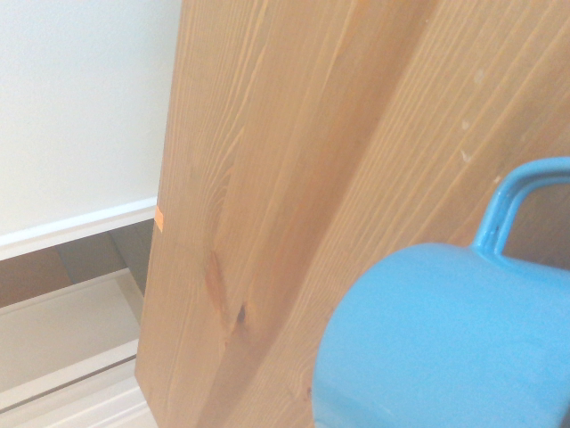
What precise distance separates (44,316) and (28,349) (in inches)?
8.24

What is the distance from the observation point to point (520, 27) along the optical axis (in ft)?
0.54

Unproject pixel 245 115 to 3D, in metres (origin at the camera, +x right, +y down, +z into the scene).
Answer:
(-0.023, -0.056, 0.303)

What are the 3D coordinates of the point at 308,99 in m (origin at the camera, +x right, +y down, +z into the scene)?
(0.010, -0.054, 0.253)

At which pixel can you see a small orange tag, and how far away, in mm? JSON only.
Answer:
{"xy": [160, 218], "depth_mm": 460}

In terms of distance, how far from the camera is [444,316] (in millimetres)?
132

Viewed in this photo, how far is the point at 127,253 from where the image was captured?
3.11m

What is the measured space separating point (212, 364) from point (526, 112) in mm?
344

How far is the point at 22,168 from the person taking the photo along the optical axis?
71.6 cm

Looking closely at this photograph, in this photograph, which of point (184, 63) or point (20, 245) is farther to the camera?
point (20, 245)

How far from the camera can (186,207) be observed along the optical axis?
405 mm

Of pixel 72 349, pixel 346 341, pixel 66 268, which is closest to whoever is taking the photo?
pixel 346 341

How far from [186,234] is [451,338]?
0.32 metres

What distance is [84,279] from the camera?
3125mm

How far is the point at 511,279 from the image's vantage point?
13.5 cm

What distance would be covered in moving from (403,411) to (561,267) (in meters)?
0.08

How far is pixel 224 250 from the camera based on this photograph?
0.37 m

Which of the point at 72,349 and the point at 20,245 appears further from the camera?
the point at 72,349
